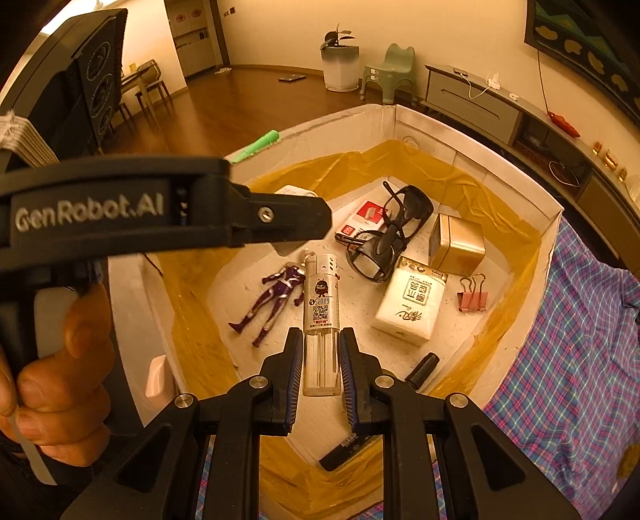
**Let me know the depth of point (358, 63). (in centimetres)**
about 154.7cm

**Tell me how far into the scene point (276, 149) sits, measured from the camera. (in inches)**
about 7.6in

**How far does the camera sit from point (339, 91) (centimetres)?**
about 177.6cm

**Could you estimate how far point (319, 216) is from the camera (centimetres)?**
about 10.4cm

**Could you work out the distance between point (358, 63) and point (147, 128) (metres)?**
about 2.451m

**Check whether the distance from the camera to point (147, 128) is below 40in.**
no

